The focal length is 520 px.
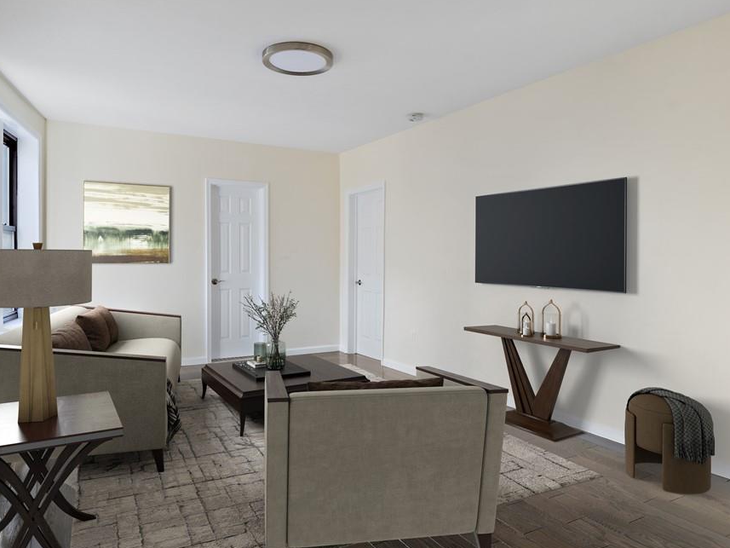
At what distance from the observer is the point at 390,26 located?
3024 millimetres

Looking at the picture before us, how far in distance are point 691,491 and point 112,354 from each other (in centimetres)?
318

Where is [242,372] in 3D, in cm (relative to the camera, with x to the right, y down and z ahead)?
(-92, 73, 386)

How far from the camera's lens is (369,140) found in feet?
19.4

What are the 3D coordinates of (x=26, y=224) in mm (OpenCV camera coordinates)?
(-3123, -456, 4705)

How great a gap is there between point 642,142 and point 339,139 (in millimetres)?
3274

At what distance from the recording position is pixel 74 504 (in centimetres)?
250

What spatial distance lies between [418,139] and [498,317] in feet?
6.62

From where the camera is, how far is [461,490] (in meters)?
2.03

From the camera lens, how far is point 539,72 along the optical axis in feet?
12.5

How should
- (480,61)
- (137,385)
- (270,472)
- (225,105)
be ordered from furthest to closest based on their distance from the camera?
(225,105) > (480,61) > (137,385) > (270,472)

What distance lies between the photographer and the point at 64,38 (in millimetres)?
3129

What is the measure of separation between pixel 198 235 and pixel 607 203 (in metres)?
4.11

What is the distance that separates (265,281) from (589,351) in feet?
12.8

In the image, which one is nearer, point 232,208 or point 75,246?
point 75,246

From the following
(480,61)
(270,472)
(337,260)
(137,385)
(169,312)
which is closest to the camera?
(270,472)

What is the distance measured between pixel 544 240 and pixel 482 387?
87.2 inches

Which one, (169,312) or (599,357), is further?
(169,312)

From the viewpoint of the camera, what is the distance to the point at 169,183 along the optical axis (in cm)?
559

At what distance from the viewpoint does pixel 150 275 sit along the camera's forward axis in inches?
216

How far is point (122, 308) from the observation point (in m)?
5.36

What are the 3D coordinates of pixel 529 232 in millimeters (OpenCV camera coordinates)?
(1257, -321, 4077)

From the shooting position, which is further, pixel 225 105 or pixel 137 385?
pixel 225 105
